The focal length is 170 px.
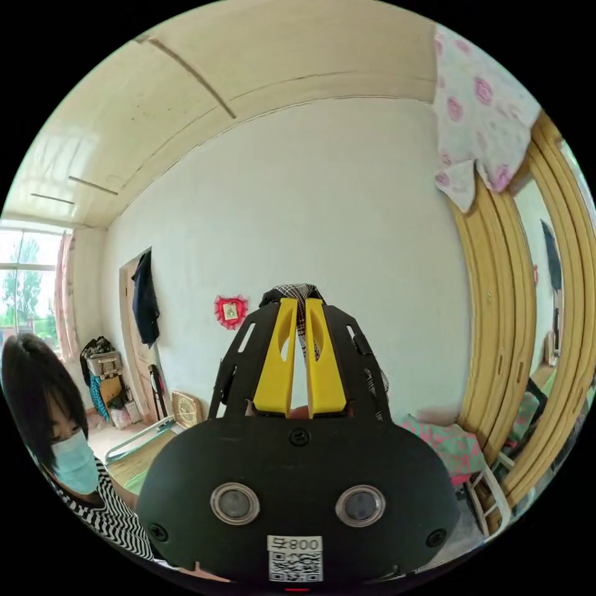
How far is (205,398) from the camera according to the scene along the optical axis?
1.599m

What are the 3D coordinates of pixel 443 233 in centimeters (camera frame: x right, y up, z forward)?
(98.1, 47.7, 89.8)

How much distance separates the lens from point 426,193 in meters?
0.906

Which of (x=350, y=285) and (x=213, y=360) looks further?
(x=213, y=360)

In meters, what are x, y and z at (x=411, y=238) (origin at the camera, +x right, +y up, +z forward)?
(0.736, 0.424, 0.971)

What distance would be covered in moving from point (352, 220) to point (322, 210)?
0.227 m

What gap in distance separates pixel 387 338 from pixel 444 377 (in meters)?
0.571

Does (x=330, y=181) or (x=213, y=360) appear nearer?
(x=330, y=181)

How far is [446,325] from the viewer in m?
0.925

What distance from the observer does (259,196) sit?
126.0 centimetres

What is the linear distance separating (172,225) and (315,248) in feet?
5.736

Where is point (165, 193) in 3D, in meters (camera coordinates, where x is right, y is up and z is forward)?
(-1.836, 1.471, 1.629)

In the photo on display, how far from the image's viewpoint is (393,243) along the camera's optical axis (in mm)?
1010

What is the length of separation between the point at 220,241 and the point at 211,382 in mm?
1385

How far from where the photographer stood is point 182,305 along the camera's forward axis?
1576 millimetres

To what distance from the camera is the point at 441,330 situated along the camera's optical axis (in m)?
0.935

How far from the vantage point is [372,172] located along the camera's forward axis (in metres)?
1.004

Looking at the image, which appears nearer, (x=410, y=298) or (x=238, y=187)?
(x=410, y=298)

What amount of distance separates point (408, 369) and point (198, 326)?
1.836 meters

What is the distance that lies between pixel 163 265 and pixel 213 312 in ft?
3.271

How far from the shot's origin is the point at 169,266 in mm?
1609
